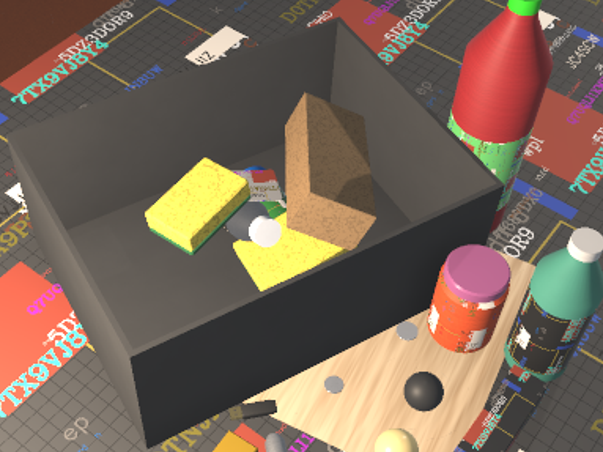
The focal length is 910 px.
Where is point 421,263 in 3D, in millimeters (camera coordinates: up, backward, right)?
(-38, -921, 120)

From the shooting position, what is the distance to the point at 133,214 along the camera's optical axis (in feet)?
3.51

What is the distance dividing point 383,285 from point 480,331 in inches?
4.56

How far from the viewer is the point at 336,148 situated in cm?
95.7

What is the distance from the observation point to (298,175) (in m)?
0.93

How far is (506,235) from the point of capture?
3.549 ft

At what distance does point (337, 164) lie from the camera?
3.073 feet

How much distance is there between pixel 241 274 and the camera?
102.3cm

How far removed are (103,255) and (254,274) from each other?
0.643 ft

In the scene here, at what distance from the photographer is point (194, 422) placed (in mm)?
899

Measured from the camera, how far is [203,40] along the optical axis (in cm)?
128.7

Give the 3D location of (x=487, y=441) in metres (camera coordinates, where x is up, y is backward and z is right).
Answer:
(-0.204, -0.868, 0.176)

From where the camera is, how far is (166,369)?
0.80m

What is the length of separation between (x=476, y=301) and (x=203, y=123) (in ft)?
1.23

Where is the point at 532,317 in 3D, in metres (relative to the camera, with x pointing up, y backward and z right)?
(-0.089, -0.892, 0.225)
